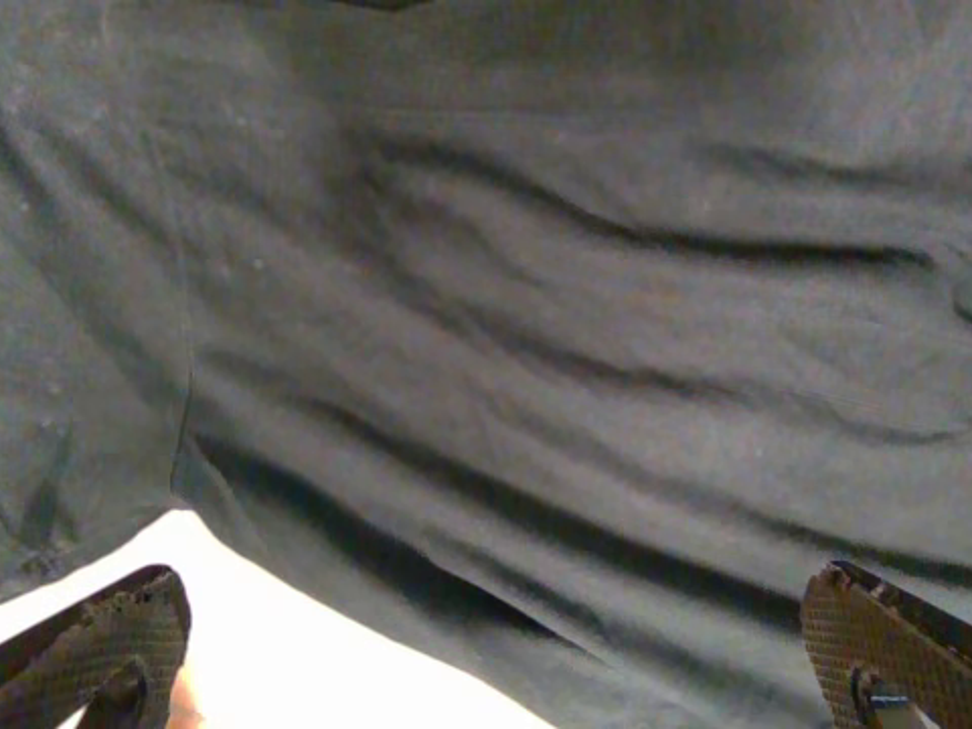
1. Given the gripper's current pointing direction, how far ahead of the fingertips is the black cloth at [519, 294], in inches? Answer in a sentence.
Looking down the gripper's axis, the fingertips are behind the black cloth at [519, 294] by 5.9 inches.
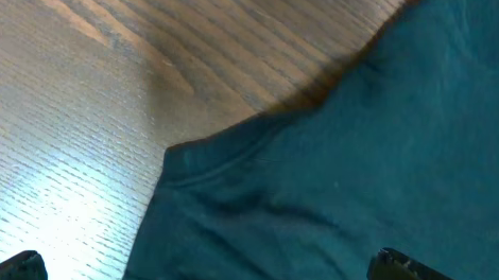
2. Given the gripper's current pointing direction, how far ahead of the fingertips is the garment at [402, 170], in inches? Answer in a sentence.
Looking down the gripper's axis, the fingertips are behind the garment at [402, 170] by 5.9 inches.
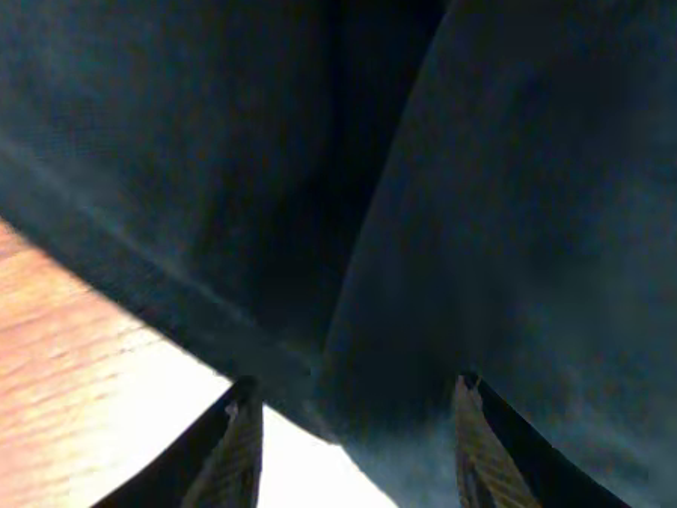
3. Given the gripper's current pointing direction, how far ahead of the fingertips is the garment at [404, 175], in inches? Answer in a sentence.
Looking down the gripper's axis, the fingertips are behind the garment at [404, 175] by 1.6 inches.
